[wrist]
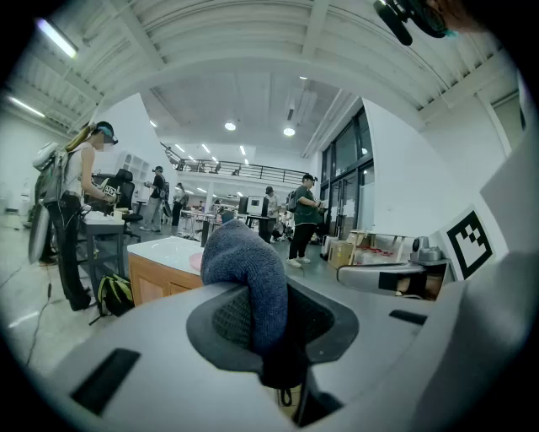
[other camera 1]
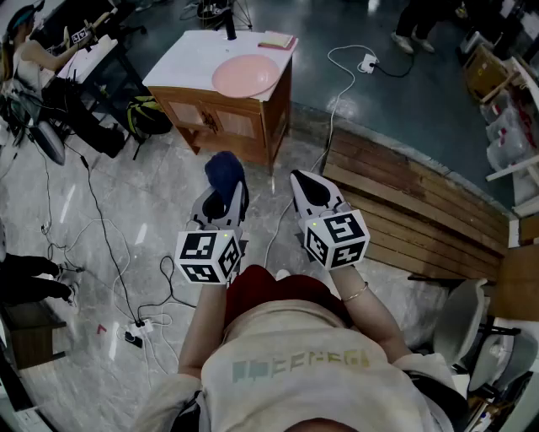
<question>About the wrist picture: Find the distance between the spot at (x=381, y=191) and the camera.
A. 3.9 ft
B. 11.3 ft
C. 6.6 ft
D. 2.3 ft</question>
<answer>C</answer>
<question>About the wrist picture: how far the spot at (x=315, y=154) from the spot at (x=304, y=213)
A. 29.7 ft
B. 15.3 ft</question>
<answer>B</answer>
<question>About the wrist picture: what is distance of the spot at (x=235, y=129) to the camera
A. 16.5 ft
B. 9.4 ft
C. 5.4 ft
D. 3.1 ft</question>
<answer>A</answer>
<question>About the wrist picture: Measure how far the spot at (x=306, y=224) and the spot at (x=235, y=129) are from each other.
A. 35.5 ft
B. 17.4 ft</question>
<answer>B</answer>
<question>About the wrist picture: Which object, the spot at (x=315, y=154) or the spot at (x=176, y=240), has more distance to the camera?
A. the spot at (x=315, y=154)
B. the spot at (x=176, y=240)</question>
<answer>A</answer>
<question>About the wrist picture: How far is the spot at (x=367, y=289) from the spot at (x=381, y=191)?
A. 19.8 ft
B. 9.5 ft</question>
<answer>B</answer>
